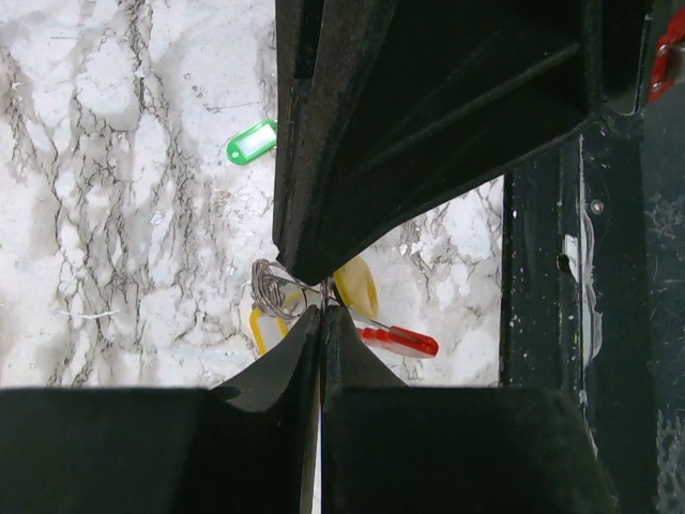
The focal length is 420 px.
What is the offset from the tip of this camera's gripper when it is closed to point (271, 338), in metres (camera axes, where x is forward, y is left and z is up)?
(0.153, 0.047, -0.036)

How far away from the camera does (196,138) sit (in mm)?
329

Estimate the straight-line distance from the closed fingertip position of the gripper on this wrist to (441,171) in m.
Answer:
0.07

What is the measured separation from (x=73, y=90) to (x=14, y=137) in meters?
0.06

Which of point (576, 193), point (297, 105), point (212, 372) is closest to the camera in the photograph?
point (297, 105)

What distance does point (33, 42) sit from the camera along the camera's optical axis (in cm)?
32.6

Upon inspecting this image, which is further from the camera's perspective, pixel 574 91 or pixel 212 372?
pixel 212 372

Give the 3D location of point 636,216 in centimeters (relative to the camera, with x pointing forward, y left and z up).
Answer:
(36.4, -25.4, 4.0)

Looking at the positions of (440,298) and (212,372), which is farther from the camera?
(440,298)

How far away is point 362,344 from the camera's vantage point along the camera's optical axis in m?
0.10

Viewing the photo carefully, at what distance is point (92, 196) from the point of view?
31.0 centimetres

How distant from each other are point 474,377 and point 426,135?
0.28 m

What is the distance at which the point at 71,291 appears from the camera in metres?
0.30

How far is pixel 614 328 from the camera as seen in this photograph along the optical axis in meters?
0.34

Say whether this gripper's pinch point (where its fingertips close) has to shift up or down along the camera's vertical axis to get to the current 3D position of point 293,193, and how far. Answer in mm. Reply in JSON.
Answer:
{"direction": "up", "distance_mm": 35}

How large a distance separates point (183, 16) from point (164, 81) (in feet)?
0.20

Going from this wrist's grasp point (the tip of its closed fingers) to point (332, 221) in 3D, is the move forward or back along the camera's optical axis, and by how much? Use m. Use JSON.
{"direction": "back", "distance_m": 0.051}

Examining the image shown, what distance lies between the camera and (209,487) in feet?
0.11

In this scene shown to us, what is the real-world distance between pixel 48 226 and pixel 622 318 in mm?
453

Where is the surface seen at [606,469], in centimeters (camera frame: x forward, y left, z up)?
(31.9, -20.0, -15.9)

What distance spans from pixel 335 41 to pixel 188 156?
0.945ft

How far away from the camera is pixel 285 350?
9.9 cm

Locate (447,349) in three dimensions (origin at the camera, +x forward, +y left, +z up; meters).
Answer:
(0.323, -0.078, -0.067)

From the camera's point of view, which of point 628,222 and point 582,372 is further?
point 628,222

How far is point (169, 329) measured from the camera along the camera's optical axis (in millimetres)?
300

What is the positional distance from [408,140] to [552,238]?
0.31 meters

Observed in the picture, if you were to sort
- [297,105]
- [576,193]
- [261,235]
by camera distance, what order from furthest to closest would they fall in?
[576,193] → [261,235] → [297,105]
